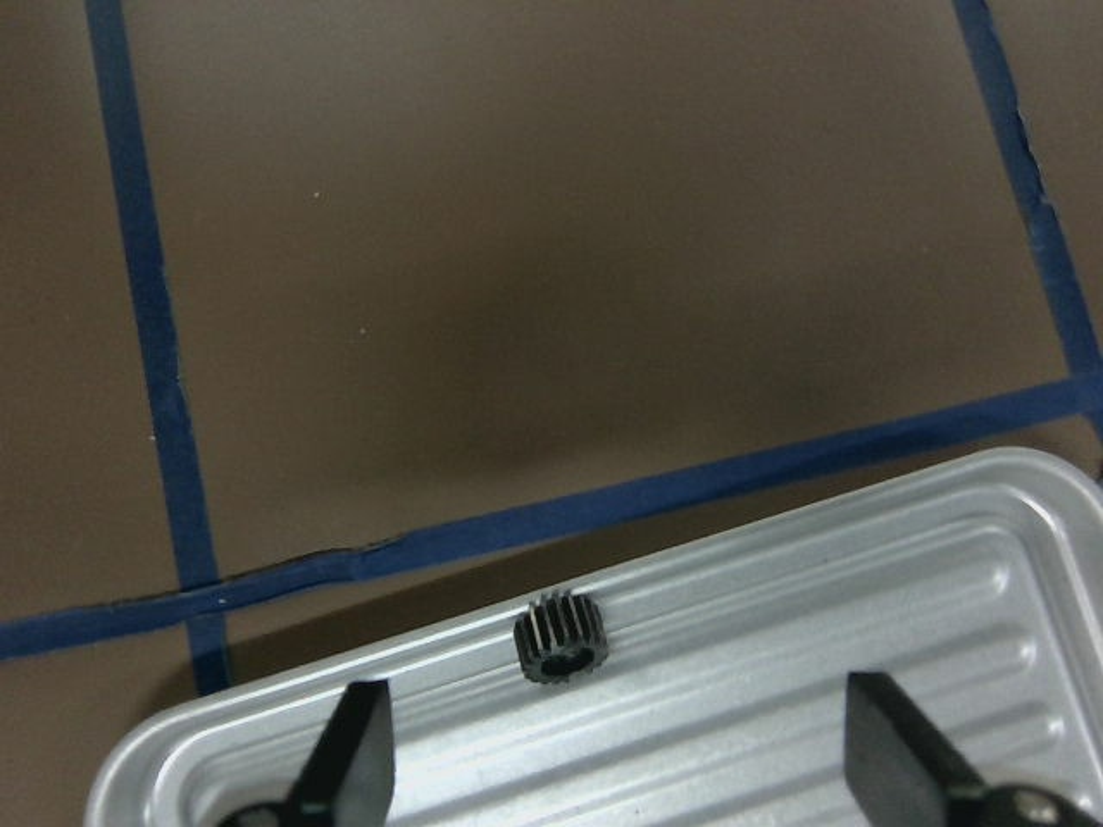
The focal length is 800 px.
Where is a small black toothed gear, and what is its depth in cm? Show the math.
Pixel: (560, 633)
Opposite edges: (518, 646), (602, 627)
Size in pixels = sqrt((602 - 518)^2 + (646 - 627)^2) = 86 px
True size: about 2.1 cm
Depth = focal length * true size / size in pixels = 800 * 2.1 / 86 = 19.5 cm
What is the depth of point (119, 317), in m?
0.218
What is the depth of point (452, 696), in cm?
20.3
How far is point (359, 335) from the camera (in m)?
0.218
